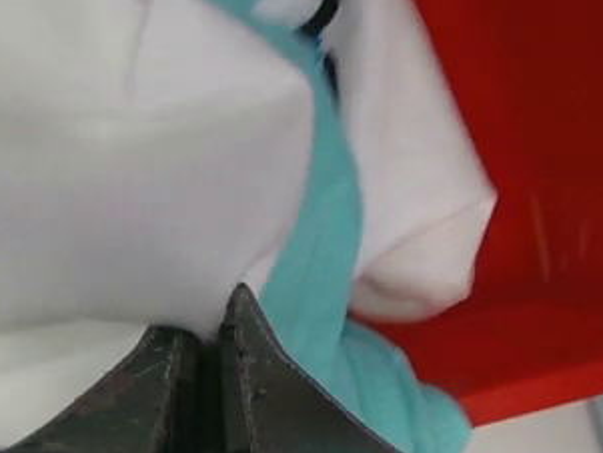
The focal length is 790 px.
The surface at (537, 279) and the surface at (159, 425): which is further from the camera?
The surface at (537, 279).
Find the distance between the surface at (461, 189) and the camera. [millimetres]
Around 311 millimeters.
From the camera's point of view, which is nearer: the surface at (365, 365) or the surface at (461, 223)?
The surface at (365, 365).
In this picture, how far from the camera is the surface at (363, 393)? [millimetres]
Around 253 millimeters.
Compute the depth of the surface at (533, 239) in camera coordinates. [millimetres]
Around 367 millimeters.
Estimate the real-world distance between the surface at (363, 393) and the surface at (461, 189). [millimetres]
Around 98 millimeters.
